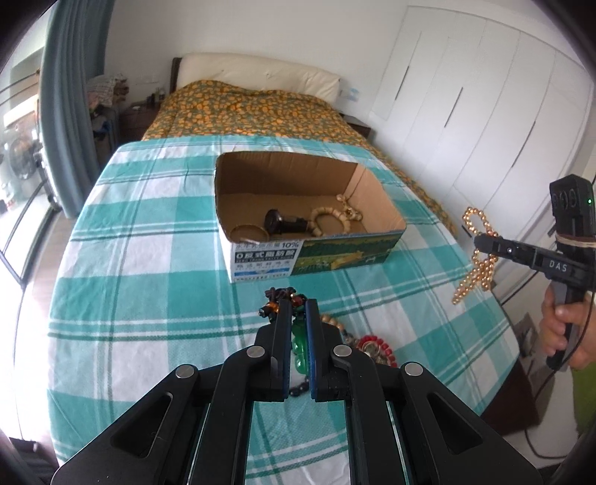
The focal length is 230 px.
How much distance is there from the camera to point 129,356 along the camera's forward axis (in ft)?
0.640

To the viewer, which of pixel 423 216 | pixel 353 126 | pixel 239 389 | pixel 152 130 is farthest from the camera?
pixel 353 126

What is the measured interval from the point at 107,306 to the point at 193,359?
0.474 feet

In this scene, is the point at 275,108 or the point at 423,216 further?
the point at 275,108

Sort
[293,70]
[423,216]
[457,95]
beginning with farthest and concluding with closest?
1. [293,70]
2. [457,95]
3. [423,216]

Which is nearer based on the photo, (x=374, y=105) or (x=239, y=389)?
(x=239, y=389)

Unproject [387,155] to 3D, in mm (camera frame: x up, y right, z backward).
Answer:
(1092, 1101, -2451)

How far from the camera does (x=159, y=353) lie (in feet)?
0.697

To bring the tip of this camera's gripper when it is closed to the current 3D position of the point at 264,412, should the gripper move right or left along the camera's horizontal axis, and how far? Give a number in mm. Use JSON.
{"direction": "left", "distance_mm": 34}

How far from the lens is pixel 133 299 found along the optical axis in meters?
0.244

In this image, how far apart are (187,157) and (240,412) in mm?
581

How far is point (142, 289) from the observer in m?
0.258

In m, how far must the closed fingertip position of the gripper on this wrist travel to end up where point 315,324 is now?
0.032

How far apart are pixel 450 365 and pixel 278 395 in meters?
0.365

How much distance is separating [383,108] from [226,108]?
1.927m

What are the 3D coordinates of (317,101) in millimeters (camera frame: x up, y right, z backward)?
(1494, 218, -2028)

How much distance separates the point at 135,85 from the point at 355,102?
100.94 inches

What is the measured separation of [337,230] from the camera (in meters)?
0.423

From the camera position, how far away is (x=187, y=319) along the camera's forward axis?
9.94 inches

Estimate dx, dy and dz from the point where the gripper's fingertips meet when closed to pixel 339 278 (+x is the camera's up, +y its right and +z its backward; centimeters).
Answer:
(-1.4, 6.9, -22.6)

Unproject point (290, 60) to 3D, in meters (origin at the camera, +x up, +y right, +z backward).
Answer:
(1.936, -0.055, -1.824)

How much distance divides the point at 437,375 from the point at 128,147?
883 mm

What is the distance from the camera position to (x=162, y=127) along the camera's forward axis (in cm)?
124.8

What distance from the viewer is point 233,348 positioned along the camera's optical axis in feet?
0.805

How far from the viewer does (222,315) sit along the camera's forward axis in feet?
0.885

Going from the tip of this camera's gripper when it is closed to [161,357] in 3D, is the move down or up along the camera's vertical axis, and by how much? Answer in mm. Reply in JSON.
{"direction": "down", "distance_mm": 92}

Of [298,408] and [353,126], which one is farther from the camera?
[353,126]
